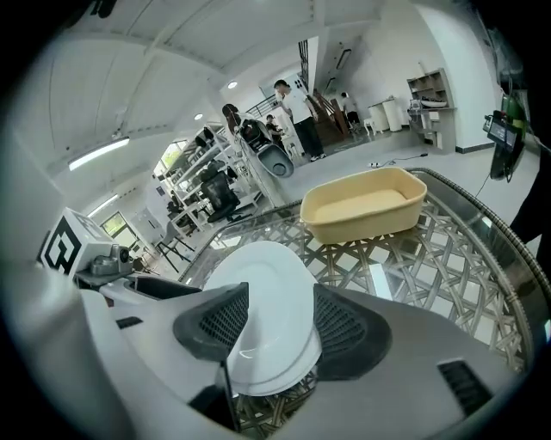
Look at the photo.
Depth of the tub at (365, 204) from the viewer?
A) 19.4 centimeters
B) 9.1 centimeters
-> A
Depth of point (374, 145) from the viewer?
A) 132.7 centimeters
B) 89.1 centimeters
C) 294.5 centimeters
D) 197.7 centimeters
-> D
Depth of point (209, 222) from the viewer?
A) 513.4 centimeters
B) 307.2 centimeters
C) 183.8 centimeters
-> C
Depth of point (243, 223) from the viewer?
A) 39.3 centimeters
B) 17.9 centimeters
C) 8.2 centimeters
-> A
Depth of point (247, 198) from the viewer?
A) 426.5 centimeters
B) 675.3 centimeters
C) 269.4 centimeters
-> C
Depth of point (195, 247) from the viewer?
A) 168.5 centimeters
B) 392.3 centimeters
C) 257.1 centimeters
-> C
